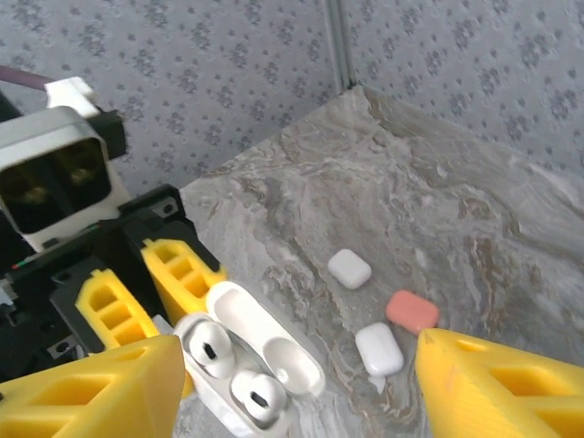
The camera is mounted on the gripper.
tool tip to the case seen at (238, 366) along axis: 4.0 cm
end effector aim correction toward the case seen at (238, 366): 2.4 cm left; 5.1 cm down
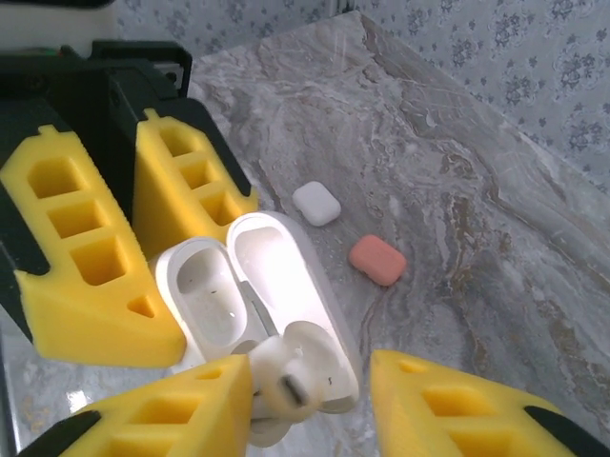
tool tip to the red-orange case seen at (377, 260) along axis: 28.4 cm
